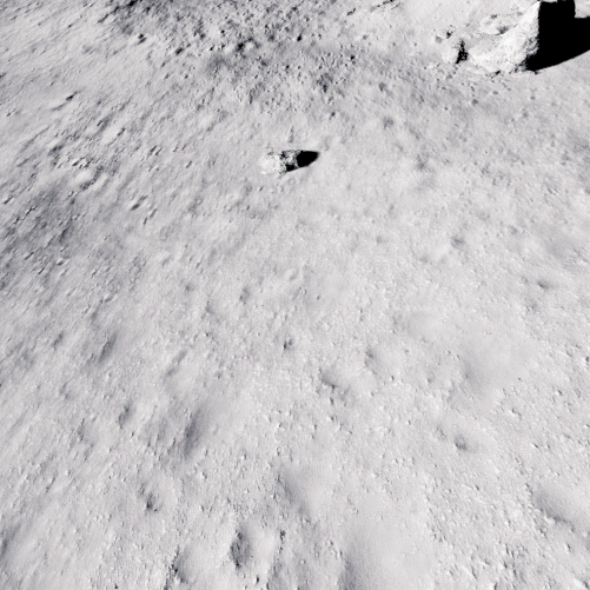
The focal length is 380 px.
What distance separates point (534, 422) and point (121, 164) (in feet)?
60.7

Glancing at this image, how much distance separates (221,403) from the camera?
877 centimetres

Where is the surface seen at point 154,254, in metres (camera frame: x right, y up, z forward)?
(-4.92, 1.45, 13.23)

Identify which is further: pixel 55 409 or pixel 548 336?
pixel 55 409

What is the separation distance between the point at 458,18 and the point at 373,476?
21.1 m

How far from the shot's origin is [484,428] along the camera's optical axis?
6.85 meters

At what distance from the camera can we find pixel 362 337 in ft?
29.0

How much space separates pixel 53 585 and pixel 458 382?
838 cm

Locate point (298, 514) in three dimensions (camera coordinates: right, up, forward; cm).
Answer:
(7, -377, 689)

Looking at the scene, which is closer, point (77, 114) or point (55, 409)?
point (55, 409)

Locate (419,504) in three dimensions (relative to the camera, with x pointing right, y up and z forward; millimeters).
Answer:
(2046, -3395, 6446)

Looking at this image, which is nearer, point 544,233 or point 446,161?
point 544,233

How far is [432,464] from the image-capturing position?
6745 mm

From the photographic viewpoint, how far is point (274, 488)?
7272 mm

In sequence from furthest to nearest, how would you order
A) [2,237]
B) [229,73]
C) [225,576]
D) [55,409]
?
[229,73]
[2,237]
[55,409]
[225,576]

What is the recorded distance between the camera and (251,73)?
20309mm

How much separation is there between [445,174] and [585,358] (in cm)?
699

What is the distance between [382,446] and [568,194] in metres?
8.36

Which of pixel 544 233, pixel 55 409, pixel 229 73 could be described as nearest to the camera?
pixel 544 233

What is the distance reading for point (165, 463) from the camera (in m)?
8.23

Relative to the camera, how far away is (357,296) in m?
9.70

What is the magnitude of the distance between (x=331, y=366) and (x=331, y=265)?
3251 millimetres

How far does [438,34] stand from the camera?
1745 centimetres
